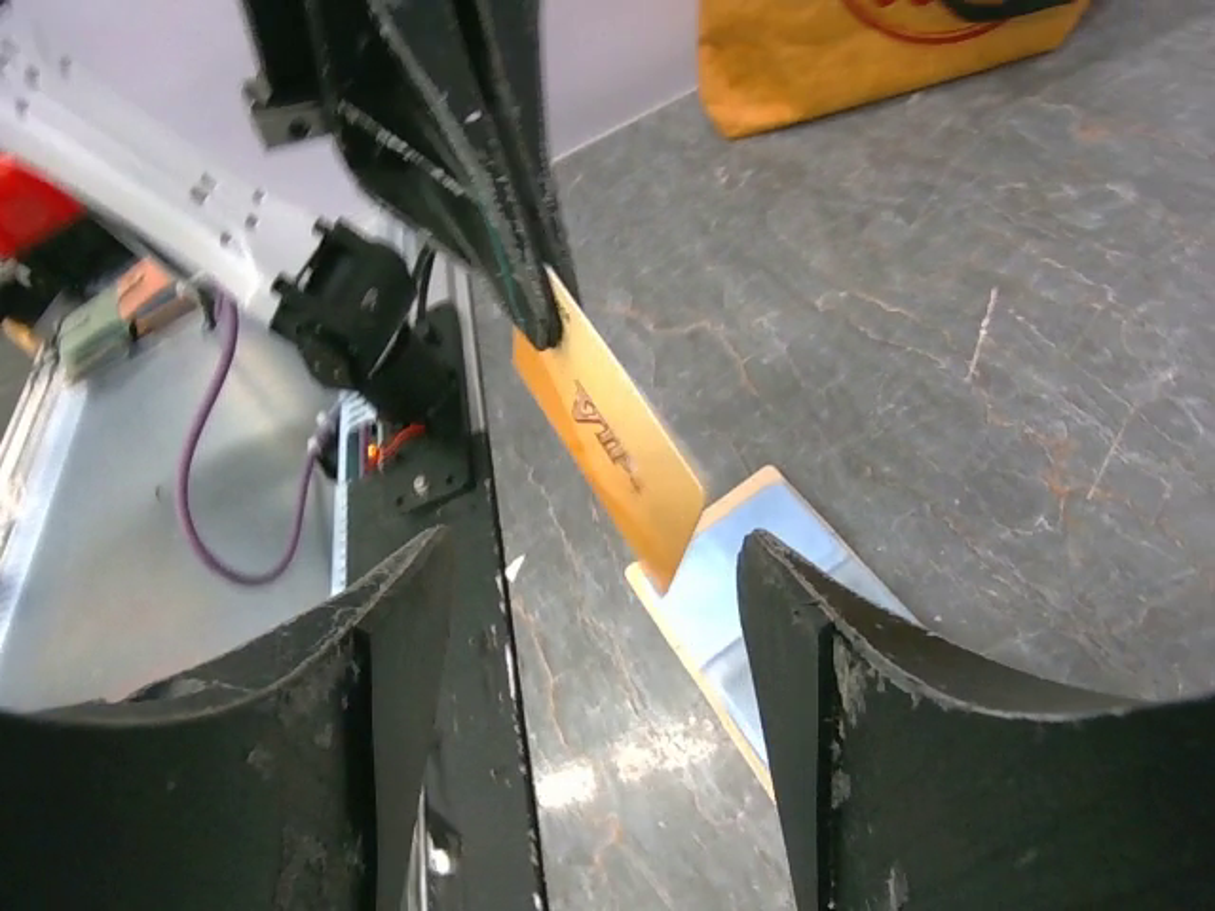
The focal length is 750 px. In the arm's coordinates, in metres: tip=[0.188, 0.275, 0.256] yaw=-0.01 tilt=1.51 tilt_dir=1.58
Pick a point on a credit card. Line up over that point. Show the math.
Credit card: at (648, 484)
Spot straight below the gripper: (793, 788)
Offset right in the picture ≈ 0.008 m, after correcting for the viewing angle (in raw pixels, the point is left of the landing spot)
Offset up in the picture ≈ 0.022 m
Picture right, in the arm's axes = (cos(yaw), sin(yaw)) = (cos(-0.01), sin(-0.01)) = (1.000, -0.010)
Picture up, in the arm's axes = (-sin(yaw), cos(yaw)) = (0.010, 1.000)
Move = offset right × picture right + offset up × picture up = 0.008 × (1.000, -0.010) + 0.022 × (0.010, 1.000) = (0.008, 0.022) m
Goal = tip + move = (0.188, 0.275) + (0.008, 0.022) = (0.196, 0.297) m
Length of the move = √(0.008² + 0.022²) = 0.023 m
Lined up to begin with (within 0.02 m)? 0.023 ≥ 0.02, so no
